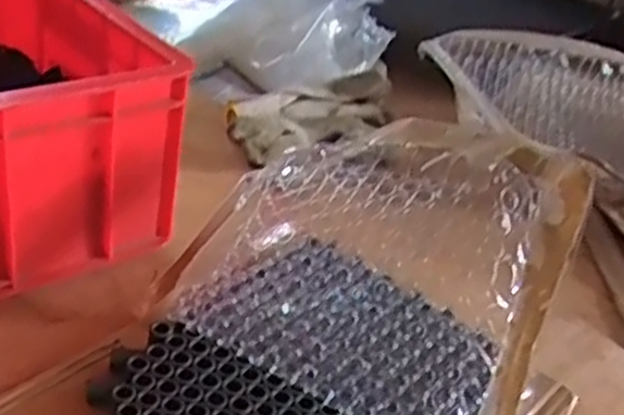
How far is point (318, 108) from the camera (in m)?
0.807
